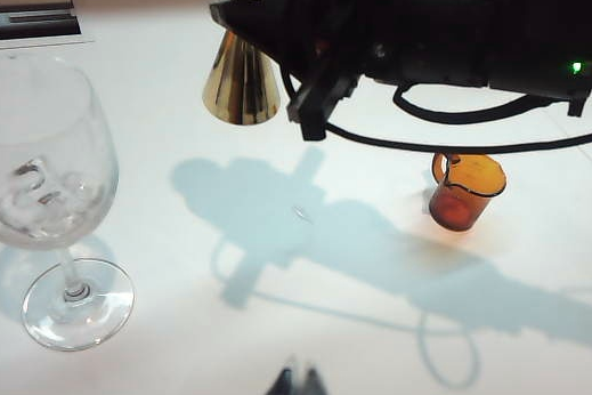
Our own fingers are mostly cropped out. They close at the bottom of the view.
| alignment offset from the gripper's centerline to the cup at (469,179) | right by 12.0 centimeters and down by 15.7 centimeters |
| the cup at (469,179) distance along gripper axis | 36.5 centimeters |
